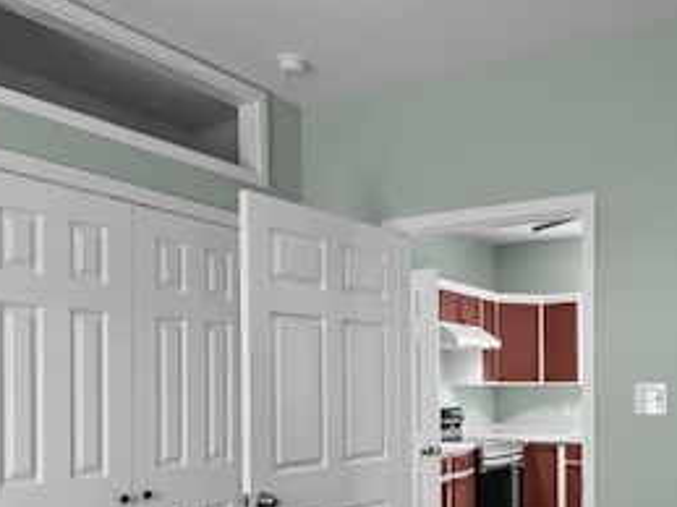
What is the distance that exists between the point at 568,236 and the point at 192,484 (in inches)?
164

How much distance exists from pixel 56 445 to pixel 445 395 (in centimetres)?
390

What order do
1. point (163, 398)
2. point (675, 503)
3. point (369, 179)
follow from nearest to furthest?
1. point (675, 503)
2. point (163, 398)
3. point (369, 179)

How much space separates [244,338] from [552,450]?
386 centimetres

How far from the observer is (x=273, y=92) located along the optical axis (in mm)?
3957

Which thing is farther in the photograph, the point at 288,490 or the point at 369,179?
the point at 369,179

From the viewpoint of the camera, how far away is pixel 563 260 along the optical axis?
21.2ft

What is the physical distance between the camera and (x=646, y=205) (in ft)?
9.72

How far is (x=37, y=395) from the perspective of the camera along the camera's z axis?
279cm

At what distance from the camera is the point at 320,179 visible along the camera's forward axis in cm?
401

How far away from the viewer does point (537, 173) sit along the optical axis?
3283mm

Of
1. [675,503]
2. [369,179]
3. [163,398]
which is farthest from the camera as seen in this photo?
[369,179]

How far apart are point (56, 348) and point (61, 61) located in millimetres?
1457

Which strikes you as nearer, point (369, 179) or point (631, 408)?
point (631, 408)

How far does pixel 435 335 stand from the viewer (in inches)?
189

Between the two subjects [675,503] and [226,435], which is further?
[226,435]

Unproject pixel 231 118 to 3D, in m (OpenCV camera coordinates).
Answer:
(-0.51, -0.65, 4.26)

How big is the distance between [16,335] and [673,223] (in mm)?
2356

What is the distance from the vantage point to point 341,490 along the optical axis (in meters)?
3.20

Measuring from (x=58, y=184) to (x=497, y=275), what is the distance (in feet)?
14.9

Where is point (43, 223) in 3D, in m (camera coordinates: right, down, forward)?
(-0.97, -0.08, 2.89)

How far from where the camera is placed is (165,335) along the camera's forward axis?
3244 millimetres

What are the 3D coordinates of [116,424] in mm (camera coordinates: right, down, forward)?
(-800, 646, 2992)
